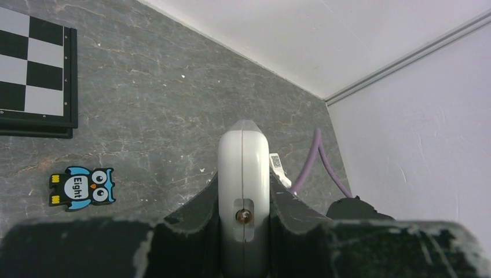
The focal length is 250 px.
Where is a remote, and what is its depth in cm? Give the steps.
Pixel: (244, 174)
Edge pixels: (218, 198), (270, 198)
Span in pixels = 270 - 218 = 52 px
Real span: about 1.7 cm
Distance from the camera = focal length * real span / span in pixels = 250 * 1.7 / 52 = 8.2 cm
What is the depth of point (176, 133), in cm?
45.9
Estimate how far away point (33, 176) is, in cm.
29.7
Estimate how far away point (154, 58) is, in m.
0.49
